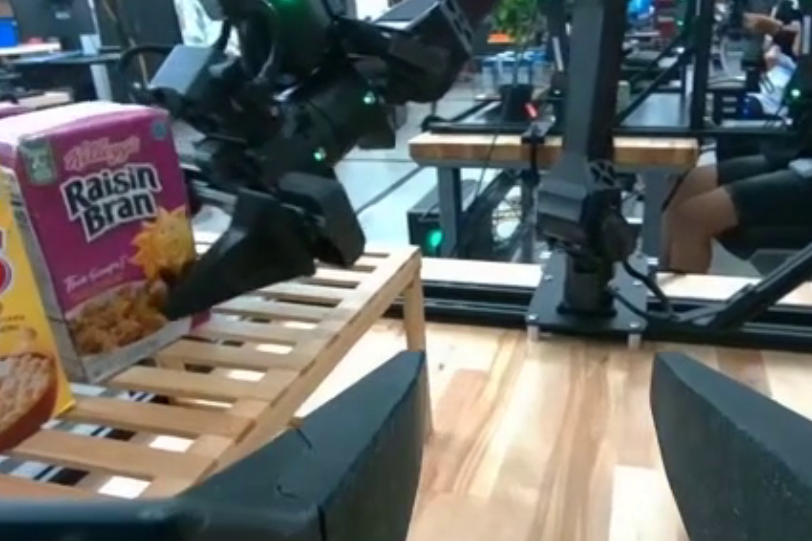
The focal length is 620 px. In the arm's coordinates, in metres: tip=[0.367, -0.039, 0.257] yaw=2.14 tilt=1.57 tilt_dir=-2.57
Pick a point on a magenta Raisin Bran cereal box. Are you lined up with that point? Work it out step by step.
Magenta Raisin Bran cereal box: pixel (86, 153)
Going straight down, the gripper lands: below the image
Offset right in the image ~ -0.189 m
Offset up in the image ~ 0.176 m
Image right, in the arm's axes = (cos(yaw), sin(yaw)) = (cos(2.14), sin(2.14)) = (-0.539, 0.842)
Image up, in the arm's axes = (-sin(yaw), cos(yaw)) = (-0.842, -0.539)
Move = offset right * image right + offset up * image up = -0.189 * (-0.539, 0.842) + 0.176 * (-0.842, -0.539) = (-0.046, -0.254) m
Target = tip + move = (0.367, -0.039) + (-0.046, -0.254) = (0.321, -0.293) m
Length of the move = sqrt((-0.046)**2 + (-0.254)**2) = 0.258 m
Lined up (within 0.02 m)? 0.258 >= 0.02, so no
